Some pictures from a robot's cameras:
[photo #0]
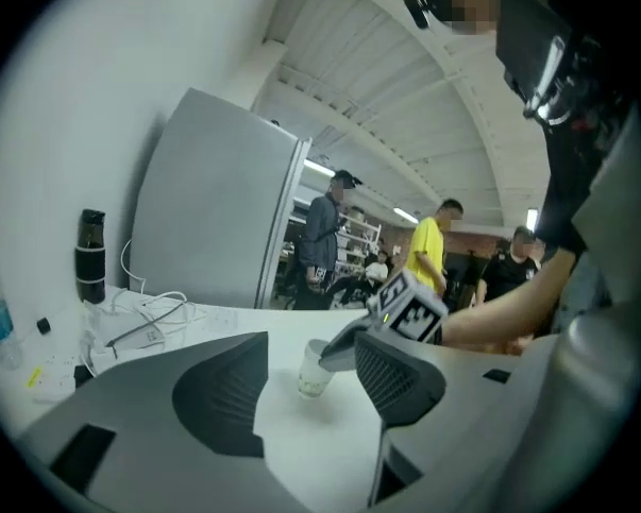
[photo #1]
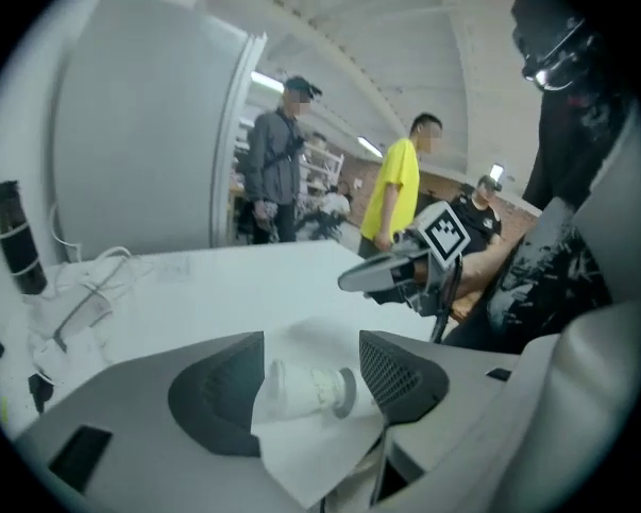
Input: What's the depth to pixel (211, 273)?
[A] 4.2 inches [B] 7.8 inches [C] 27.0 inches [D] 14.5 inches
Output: [D]
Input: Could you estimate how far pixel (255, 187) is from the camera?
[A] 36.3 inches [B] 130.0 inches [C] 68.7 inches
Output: [A]
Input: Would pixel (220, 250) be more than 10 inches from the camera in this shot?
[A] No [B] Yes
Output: [B]
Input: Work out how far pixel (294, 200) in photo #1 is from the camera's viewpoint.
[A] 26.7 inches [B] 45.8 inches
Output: [B]
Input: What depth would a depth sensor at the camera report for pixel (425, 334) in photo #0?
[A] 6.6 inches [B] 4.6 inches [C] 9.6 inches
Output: [A]
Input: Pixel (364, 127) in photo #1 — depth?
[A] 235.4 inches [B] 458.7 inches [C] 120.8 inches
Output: [C]
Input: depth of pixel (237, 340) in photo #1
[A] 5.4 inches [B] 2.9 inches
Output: [B]
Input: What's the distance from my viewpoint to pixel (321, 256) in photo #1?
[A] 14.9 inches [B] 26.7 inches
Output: [B]
